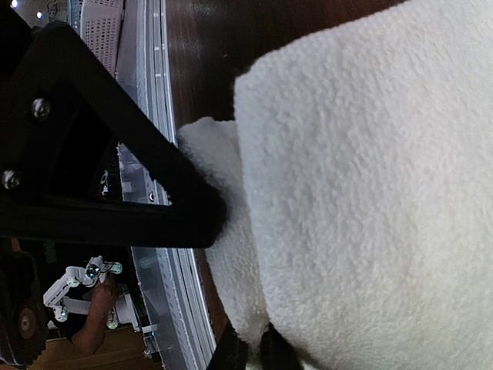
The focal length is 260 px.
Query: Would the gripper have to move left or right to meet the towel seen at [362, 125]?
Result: right
